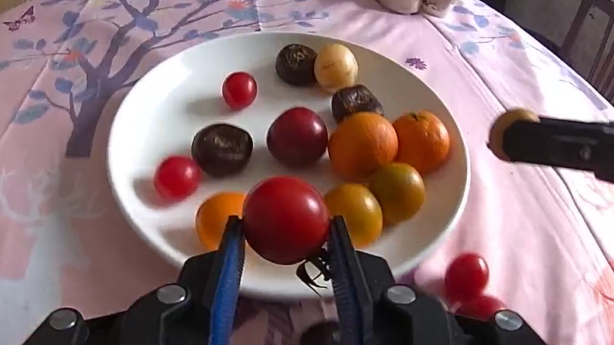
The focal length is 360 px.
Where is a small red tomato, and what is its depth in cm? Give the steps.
Position in the image: (284, 214)
Endpoints: (253, 188), (315, 250)
Apparent span = √((315 - 253)² + (250 - 188)²) = 88 px
True span ≈ 2.8 cm
Depth = focal length × true span / apparent span = 360 × 2.8 / 88 = 11.5 cm
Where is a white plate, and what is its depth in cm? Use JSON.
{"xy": [177, 98], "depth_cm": 28.7}
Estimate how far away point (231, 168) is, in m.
0.238
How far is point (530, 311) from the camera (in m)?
0.178
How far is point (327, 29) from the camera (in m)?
0.440
